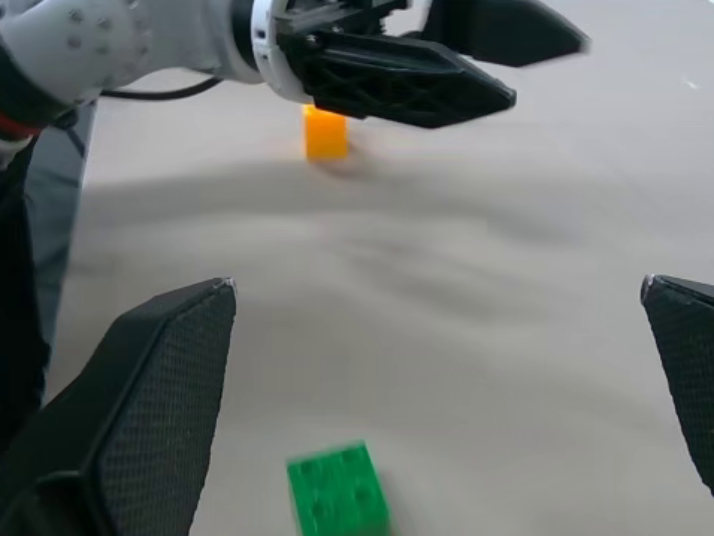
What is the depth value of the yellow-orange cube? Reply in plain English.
I'd estimate 418mm.
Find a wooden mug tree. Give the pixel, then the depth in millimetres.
I can't find the wooden mug tree in this picture.
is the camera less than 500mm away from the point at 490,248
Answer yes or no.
Yes.
